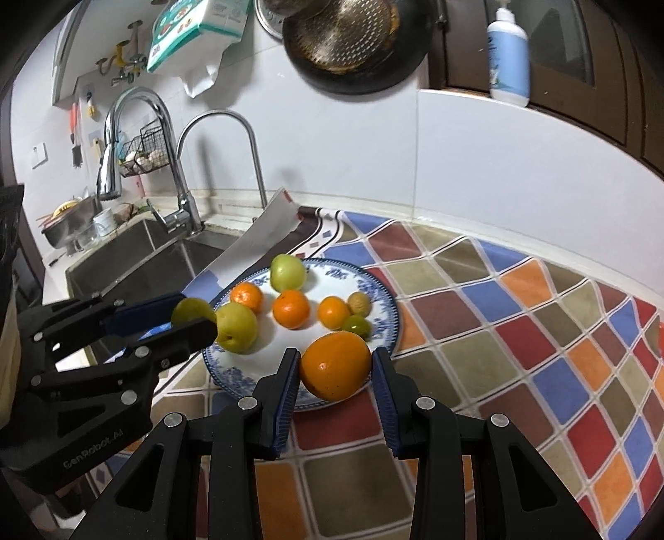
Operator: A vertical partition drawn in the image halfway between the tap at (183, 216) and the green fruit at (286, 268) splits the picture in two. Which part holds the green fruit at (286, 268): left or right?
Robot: right
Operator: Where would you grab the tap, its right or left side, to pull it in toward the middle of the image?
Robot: right
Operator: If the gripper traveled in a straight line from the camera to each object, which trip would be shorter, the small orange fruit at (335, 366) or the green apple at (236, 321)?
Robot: the small orange fruit
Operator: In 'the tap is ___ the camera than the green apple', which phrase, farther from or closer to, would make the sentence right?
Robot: farther from
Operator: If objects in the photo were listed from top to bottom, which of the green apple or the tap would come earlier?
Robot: the tap
